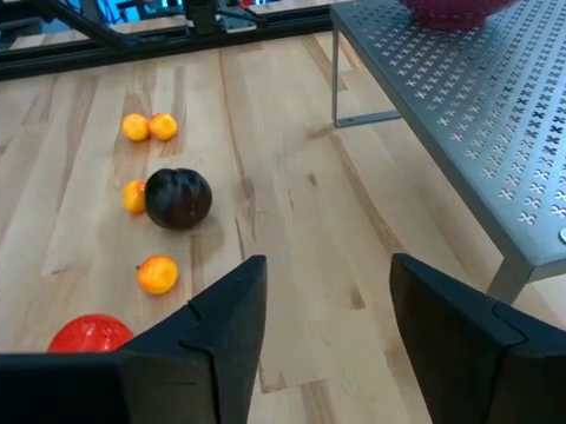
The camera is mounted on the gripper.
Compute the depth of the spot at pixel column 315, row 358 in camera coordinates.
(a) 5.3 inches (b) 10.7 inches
(b)
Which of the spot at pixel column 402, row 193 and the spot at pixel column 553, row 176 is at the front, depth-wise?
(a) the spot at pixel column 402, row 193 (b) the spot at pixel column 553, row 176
(b)
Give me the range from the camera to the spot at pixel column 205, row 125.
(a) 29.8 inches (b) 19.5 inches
(b)
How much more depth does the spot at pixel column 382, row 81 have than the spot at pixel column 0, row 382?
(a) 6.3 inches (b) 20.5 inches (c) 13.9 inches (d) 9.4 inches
(d)
